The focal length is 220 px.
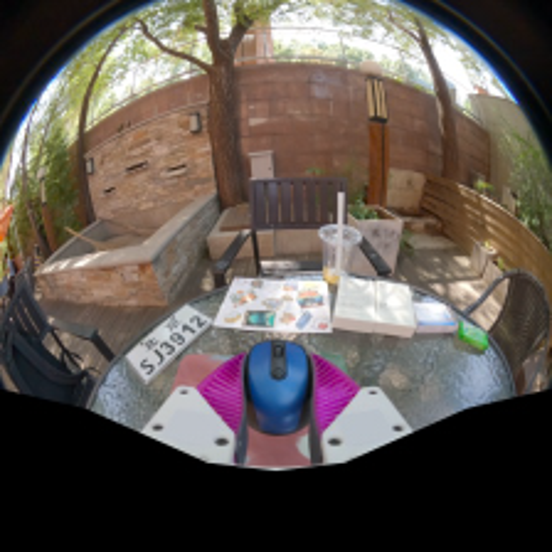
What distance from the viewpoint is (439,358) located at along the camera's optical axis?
0.259 m

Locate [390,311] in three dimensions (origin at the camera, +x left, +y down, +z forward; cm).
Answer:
(-19.9, 6.3, 33.5)

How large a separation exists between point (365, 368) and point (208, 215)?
2.529m

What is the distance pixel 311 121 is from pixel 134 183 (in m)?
2.825

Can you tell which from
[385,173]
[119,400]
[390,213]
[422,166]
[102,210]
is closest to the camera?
[119,400]

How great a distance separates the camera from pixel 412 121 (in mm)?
2202

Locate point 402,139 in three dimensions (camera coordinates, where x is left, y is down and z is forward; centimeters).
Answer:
(-198.9, -213.9, 241.3)

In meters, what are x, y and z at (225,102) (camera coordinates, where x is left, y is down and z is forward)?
(0.664, -2.258, 2.058)

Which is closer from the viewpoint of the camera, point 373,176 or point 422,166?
point 373,176

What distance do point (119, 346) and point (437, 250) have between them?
10.888 ft

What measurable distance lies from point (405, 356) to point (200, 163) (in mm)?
3069

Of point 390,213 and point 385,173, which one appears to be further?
point 385,173

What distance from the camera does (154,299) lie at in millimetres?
1492

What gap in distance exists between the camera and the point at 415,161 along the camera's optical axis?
2.582 m

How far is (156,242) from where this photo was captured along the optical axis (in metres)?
1.485

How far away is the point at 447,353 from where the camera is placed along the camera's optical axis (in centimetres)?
26.2

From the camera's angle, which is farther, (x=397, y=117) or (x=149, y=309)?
(x=397, y=117)

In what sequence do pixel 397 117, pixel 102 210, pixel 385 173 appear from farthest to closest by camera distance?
pixel 102 210 > pixel 397 117 > pixel 385 173

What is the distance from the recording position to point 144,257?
129.4 cm

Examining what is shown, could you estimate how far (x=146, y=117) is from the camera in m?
2.176

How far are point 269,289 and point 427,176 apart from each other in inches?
139.15

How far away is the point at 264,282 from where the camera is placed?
0.476 m

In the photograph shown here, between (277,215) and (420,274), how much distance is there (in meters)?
1.527
